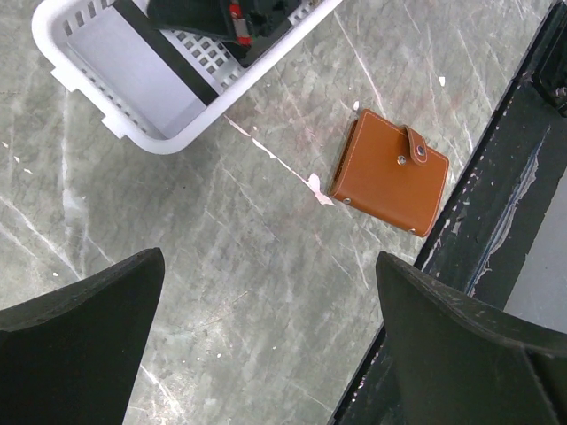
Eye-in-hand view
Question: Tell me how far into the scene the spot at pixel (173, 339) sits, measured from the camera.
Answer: Approximately 27.3 cm.

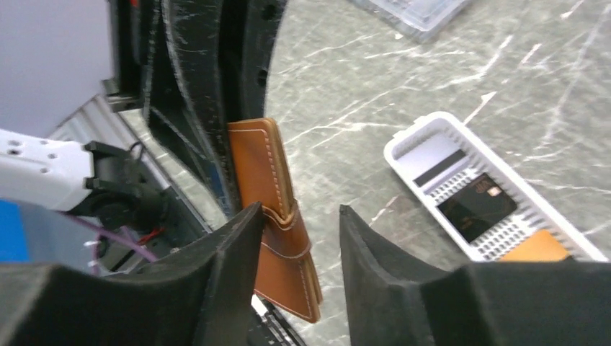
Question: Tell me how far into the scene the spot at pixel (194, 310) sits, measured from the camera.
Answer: Approximately 6.2 cm.

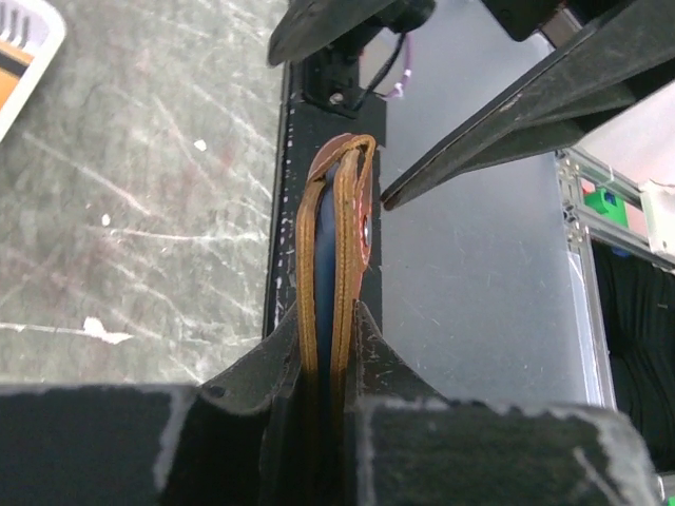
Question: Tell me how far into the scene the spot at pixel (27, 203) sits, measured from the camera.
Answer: Approximately 32.2 cm.

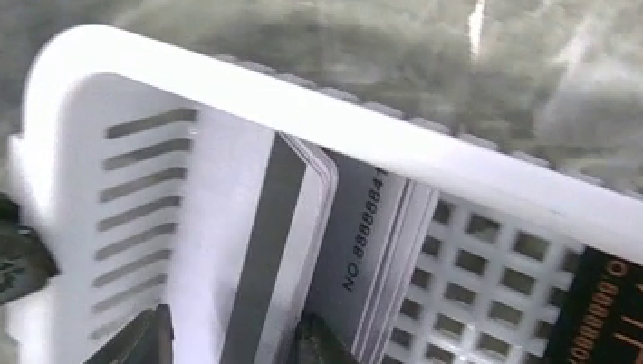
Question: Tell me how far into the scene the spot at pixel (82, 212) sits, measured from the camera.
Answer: Approximately 16.0 cm.

